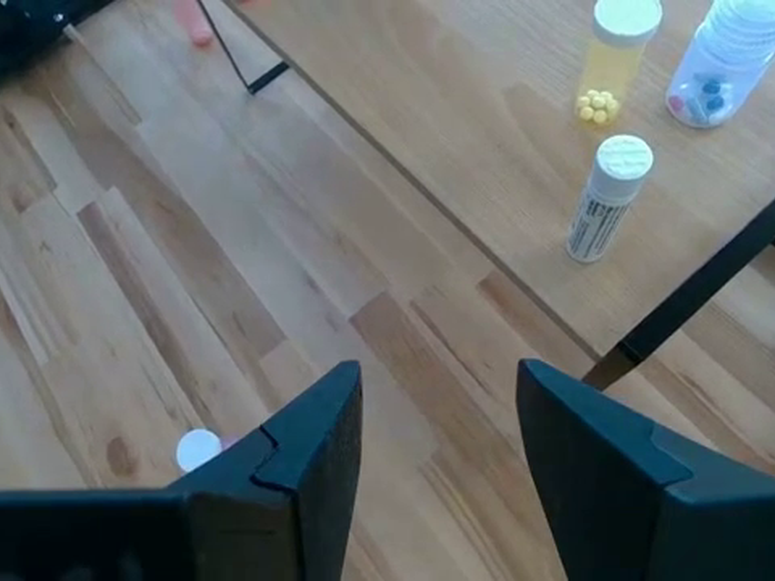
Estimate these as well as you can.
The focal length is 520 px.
**Viewed from the camera, which direction does the yellow-pill vial move if it trades places with the blue-tinted bottle @ (737, 47): right or left?
[A] right
[B] left**
A

**A robot computes the horizontal offset from the blue-tinted bottle @ (737, 47) to the yellow-pill vial in image pixels, with x increasing rightward. Is that offset positive or negative?
[A] positive
[B] negative**
B

**If you slide a card upward over the picture from the bottom, which of the blue-tinted bottle @ (737, 47) or the narrow white bottle @ (606, 200) disappears later?
[A] the blue-tinted bottle
[B] the narrow white bottle**
A

**From the camera's perspective, if the gripper moves sideways to knock the narrow white bottle @ (606, 200) aside, is the gripper side farthest from the narrow white bottle @ (606, 200) its right or left?
[A] right
[B] left**
B

**If your eyes travel up the frame, which of the narrow white bottle @ (606, 200) or the yellow-pill vial is the final one they meet?
[A] the yellow-pill vial
[B] the narrow white bottle**
A

